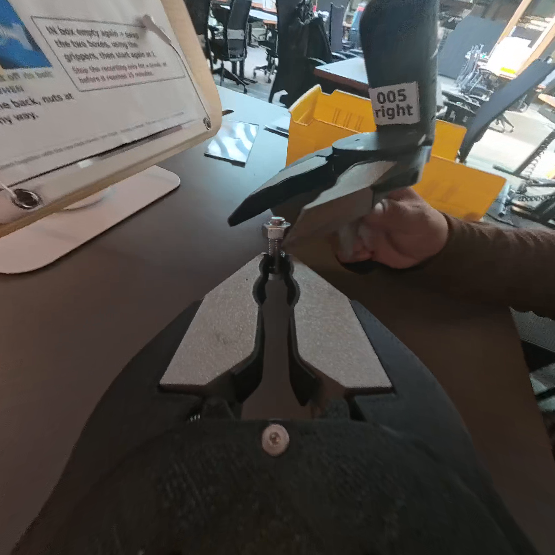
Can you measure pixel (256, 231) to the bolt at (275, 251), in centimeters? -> 17.3
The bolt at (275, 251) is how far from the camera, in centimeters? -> 13.4
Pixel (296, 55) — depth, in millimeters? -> 1598
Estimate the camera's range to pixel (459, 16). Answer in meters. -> 4.063
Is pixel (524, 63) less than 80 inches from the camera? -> no
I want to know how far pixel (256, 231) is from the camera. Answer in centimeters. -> 29.9
